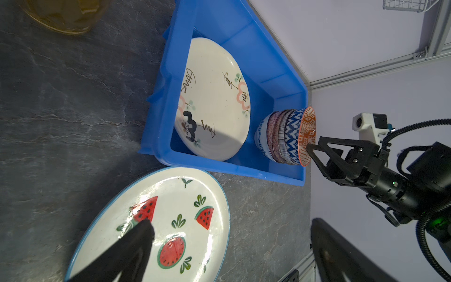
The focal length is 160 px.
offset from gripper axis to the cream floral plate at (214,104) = Left by 2cm, up by 1cm.
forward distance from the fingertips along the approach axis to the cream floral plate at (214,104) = 23cm.
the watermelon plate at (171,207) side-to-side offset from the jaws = Left by 8cm.
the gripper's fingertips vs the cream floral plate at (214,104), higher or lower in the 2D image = Lower.
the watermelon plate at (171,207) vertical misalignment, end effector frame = Down by 9cm.
